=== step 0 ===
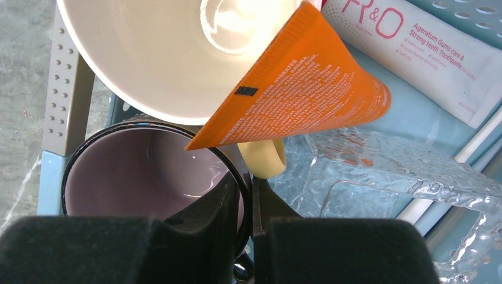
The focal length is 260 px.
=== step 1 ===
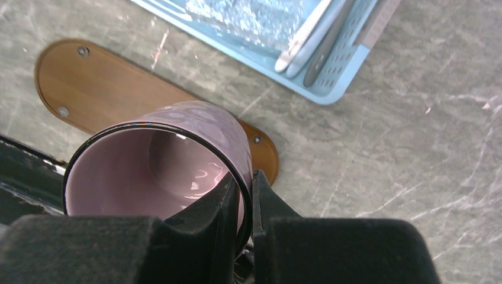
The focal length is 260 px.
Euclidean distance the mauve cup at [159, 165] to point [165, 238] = 154 mm
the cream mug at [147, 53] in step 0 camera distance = 95 mm
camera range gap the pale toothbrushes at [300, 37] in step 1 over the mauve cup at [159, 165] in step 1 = 122 mm
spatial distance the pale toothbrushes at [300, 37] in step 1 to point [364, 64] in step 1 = 88 mm
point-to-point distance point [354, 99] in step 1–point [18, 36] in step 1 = 420 mm
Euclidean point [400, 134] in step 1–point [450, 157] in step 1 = 79 mm
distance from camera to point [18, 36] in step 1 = 309 mm
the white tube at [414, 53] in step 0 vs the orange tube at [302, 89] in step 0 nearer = the orange tube
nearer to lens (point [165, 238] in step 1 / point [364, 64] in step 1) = point [165, 238] in step 1
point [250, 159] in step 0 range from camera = 102 mm
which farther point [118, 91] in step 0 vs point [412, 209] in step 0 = point [412, 209] in step 0
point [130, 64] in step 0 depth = 88 mm
